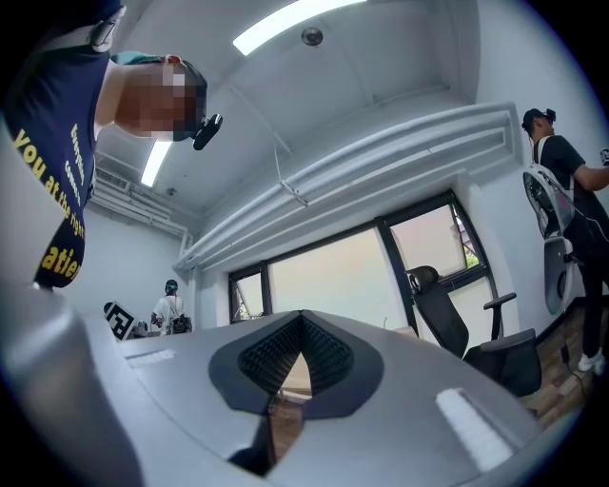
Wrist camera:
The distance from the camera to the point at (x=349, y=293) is 1.47 metres.
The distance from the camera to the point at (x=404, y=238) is 1.36 metres.
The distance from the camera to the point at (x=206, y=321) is 2.09 metres.
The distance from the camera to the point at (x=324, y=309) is 1.55 metres.
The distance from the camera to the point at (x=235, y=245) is 2.06 metres.
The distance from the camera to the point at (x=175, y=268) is 2.37 metres.
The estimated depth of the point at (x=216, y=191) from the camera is 2.42 metres.
